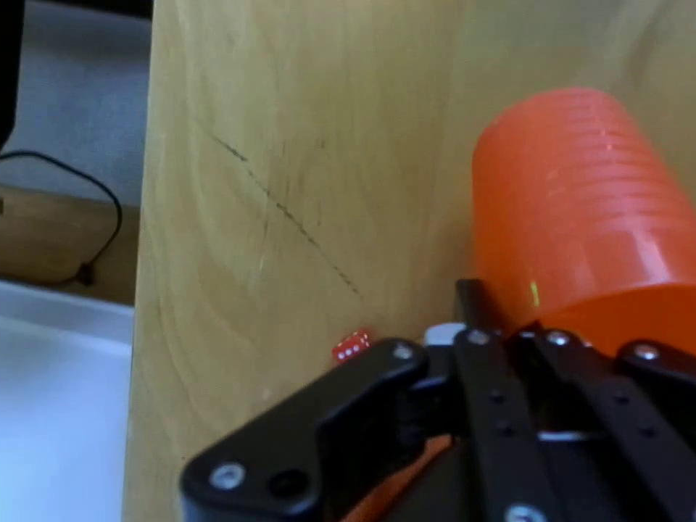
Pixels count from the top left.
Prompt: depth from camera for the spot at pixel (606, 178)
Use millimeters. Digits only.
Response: 149

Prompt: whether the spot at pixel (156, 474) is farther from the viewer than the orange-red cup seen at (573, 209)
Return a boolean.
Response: True

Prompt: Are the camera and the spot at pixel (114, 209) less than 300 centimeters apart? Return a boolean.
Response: True

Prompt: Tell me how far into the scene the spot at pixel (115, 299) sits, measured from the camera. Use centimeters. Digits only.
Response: 121.3

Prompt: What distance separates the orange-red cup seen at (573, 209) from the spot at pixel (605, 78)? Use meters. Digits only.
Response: 0.101

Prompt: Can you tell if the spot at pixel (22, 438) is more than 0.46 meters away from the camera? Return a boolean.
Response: True

